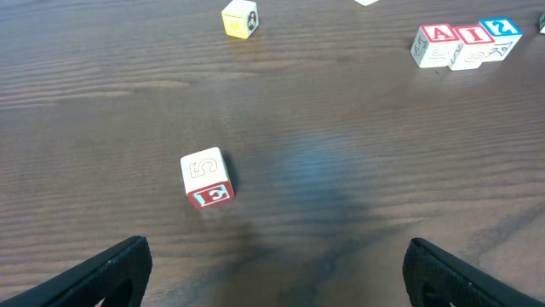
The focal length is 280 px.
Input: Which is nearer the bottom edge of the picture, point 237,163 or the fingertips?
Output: The fingertips.
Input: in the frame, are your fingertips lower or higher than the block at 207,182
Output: Lower.
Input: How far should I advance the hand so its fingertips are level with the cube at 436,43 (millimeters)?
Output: 212mm.
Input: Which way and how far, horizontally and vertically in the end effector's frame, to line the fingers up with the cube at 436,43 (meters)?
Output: 0.156m right, 0.052m up.
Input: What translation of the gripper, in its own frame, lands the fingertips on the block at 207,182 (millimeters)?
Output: 45mm left, 28mm down, 89mm forward.
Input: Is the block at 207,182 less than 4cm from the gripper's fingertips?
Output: No.
